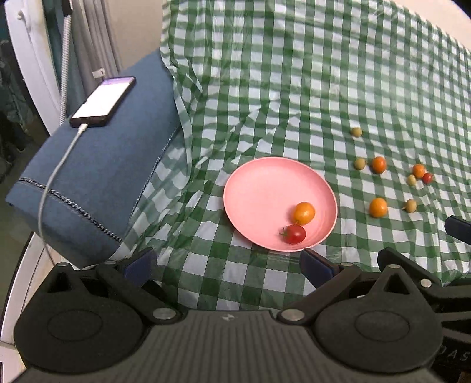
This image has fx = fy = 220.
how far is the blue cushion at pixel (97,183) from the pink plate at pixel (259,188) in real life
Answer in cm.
That's roughly 27.0 cm.
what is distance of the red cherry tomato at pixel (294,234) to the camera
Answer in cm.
31.9 cm from the camera.
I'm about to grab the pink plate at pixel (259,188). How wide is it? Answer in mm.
I'd put it at 198 mm.
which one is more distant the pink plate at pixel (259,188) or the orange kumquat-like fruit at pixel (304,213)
The pink plate is deeper.
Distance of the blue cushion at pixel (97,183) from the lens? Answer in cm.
About 24.8 cm.
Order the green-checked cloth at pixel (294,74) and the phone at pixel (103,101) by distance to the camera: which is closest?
The phone is nearer the lens.
